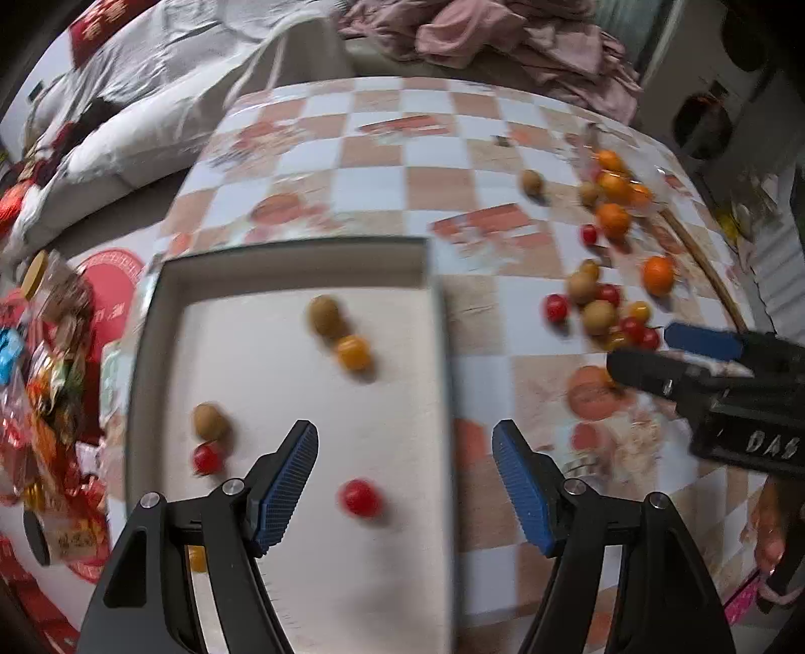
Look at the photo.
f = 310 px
Find the true width of the brown fruit at x=325, y=319.
=> around 0.8 in
Report the depth value at the white tray at x=227, y=337.
=> around 7.7 in
Next, the distance between the white tray at x=227, y=337 and the red cherry tomato at x=358, y=498.
=> around 5.6 in
